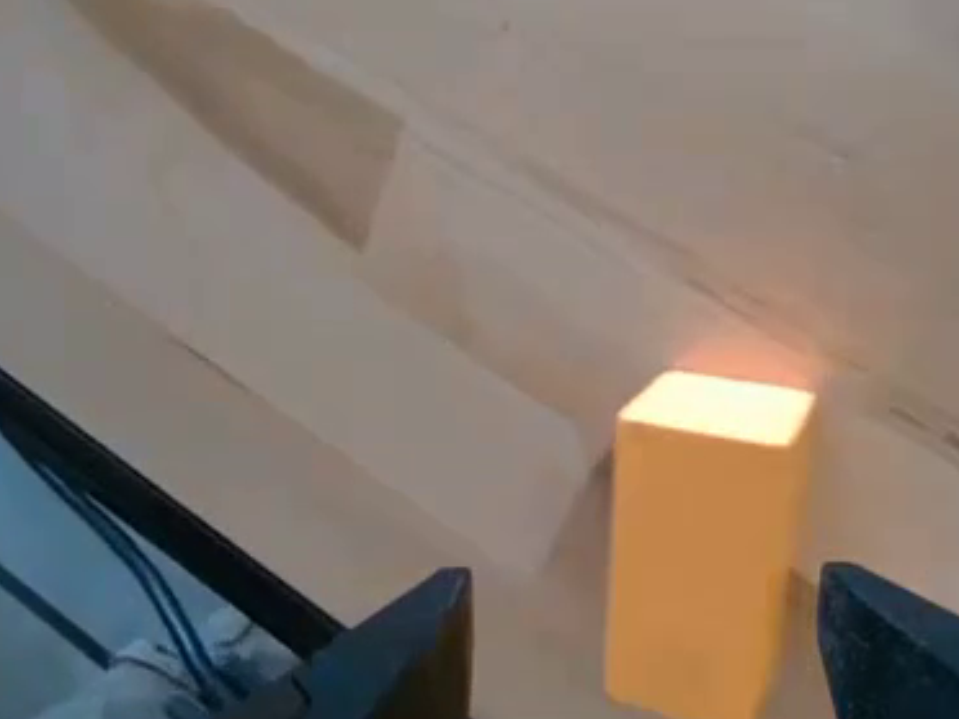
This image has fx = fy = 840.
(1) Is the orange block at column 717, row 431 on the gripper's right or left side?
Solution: right
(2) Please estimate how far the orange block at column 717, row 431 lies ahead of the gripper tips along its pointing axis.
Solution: 3.3 centimeters
